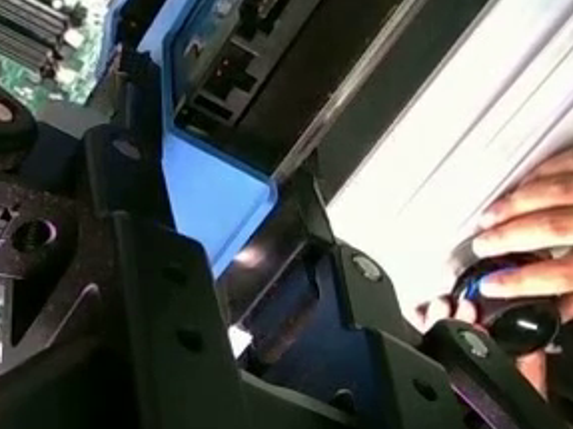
> Is the surface at (x=24, y=398) nearer the camera than the surface at (x=452, y=206) is?
Yes
> How far from the surface at (x=150, y=368) is the surface at (x=452, y=206)? Roughly is fine.
0.45m
> which one closer to camera, the surface at (x=406, y=182) or the surface at (x=150, y=368)?
The surface at (x=150, y=368)
> Give the depth of the surface at (x=392, y=218) relative to the camera. Roughly is fine.
0.51m
> Measured from the camera, is the surface at (x=516, y=198) farther than the surface at (x=264, y=266)?
Yes
